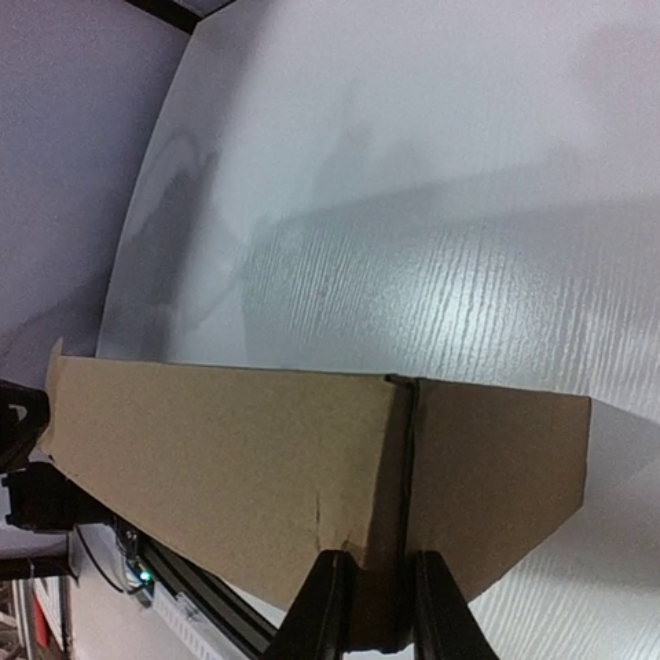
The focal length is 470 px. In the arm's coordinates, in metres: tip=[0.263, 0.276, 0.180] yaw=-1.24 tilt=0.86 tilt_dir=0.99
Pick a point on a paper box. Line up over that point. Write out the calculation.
Paper box: pixel (253, 470)
Going straight down, the gripper lands at: (382, 569)
Offset right in the image ≈ -0.036 m
Offset up in the image ≈ 0.020 m
Image right, in the arm's axes = (cos(yaw), sin(yaw)) = (cos(-1.24), sin(-1.24)) = (0.325, -0.946)
Image up, in the arm's axes = (-sin(yaw), cos(yaw)) = (0.946, 0.325)
Move = offset right × image right + offset up × image up = -0.036 × (0.325, -0.946) + 0.020 × (0.946, 0.325) = (0.007, 0.041) m
New position = tip + move = (0.263, 0.276) + (0.007, 0.041) = (0.270, 0.317) m
Distance to move = √(0.007² + 0.041²) = 0.042 m
Lined up already (within 0.02 m)? 0.042 ≥ 0.02, so no
